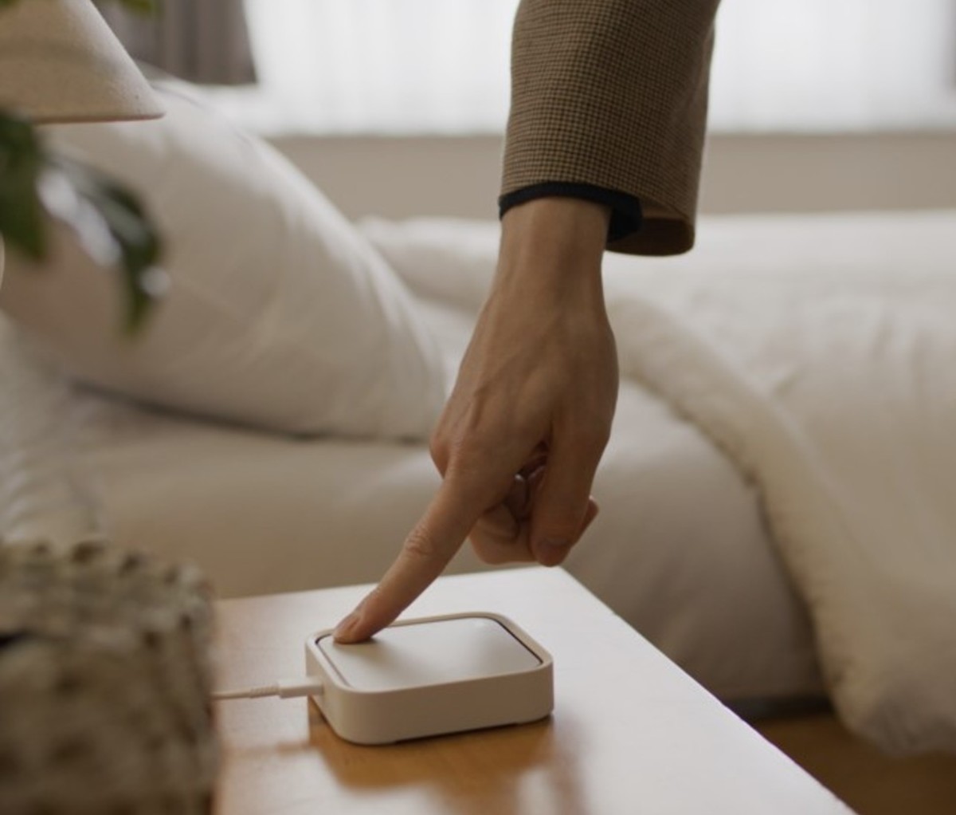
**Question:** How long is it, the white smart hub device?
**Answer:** 0.099m or so.

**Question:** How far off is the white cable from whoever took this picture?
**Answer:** About 0.943m.

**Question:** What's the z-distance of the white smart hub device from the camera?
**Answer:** Roughly 0.909m from the viewpoint.

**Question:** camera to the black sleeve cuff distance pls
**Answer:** Roughly 0.990m from the viewpoint.

